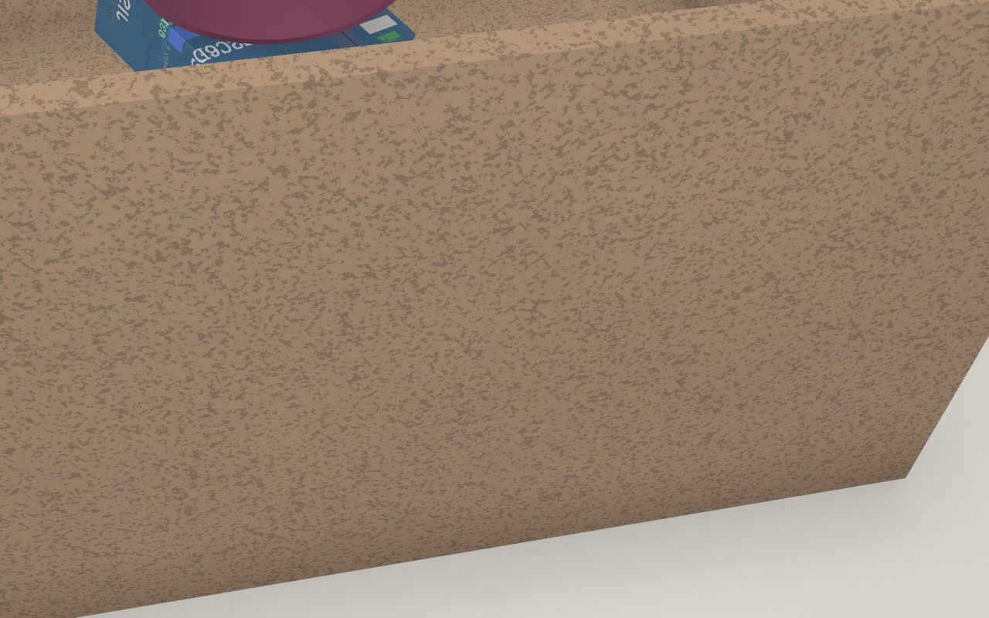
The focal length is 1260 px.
### Can you tell if point <40, 206> is more than 60 cm away from the camera? Answer yes or no.
No.

### Can you tell if point <512, 337> is more than 50 cm away from the camera? Answer yes or no.
No.

### Can you tell if point <889, 69> is more than 40 cm away from the camera? Answer yes or no.
No.

### Can you tell if point <721, 226> is more than 40 cm away from the camera? Answer yes or no.
No.

